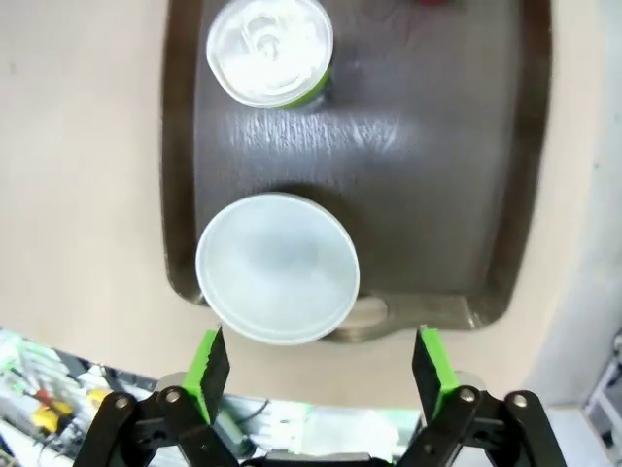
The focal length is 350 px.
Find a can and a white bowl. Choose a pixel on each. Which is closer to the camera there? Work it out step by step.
Can: at (268, 48), depth ≈ 12.7 cm
White bowl: at (277, 263), depth ≈ 27.5 cm
Compare the depths: 12.7 < 27.5
Closer: can
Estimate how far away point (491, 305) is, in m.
0.272
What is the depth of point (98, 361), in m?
0.365
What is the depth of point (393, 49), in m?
0.225
